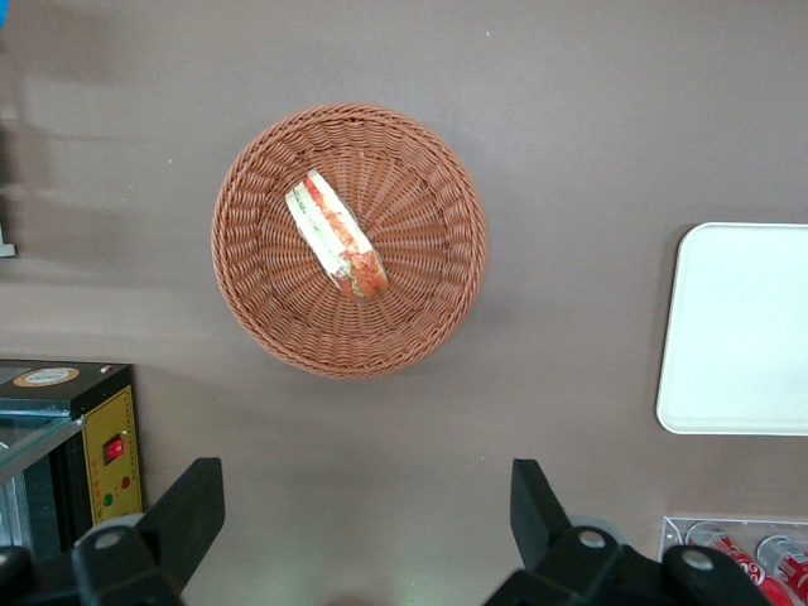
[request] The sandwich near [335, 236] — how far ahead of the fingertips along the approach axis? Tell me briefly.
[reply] Around 31.9 cm forward.
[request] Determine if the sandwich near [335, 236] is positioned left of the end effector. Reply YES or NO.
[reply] YES
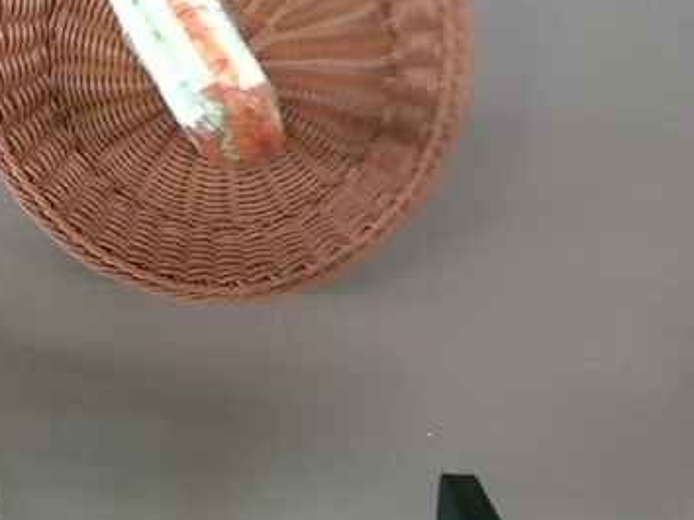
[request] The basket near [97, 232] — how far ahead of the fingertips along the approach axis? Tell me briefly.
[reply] Around 32.9 cm forward.
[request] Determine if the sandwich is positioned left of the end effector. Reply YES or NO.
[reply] YES
